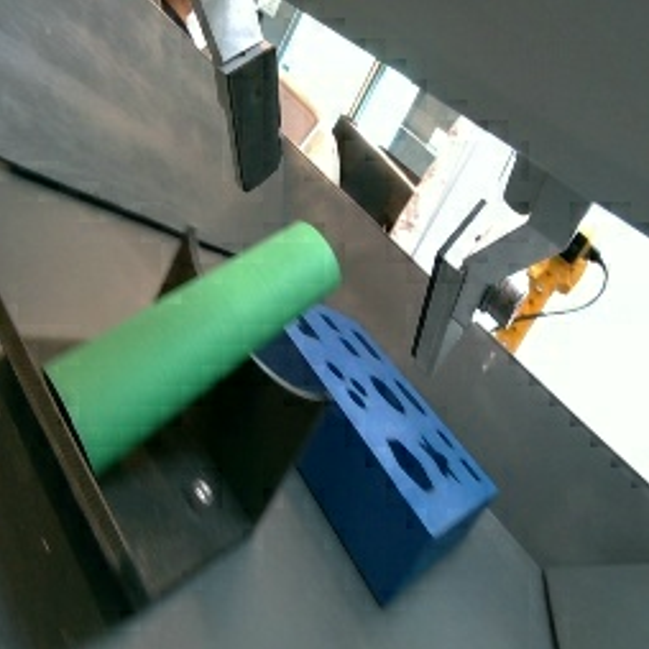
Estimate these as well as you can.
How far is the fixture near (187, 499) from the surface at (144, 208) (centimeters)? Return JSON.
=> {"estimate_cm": 30.0}
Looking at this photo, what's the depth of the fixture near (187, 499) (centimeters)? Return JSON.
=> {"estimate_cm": 19.2}
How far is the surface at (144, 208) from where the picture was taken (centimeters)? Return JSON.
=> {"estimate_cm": 41.6}
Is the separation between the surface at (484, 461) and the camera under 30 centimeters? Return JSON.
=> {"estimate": false}
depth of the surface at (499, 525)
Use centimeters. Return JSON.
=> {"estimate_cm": 53.2}
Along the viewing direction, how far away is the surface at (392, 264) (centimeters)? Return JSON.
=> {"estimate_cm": 64.1}
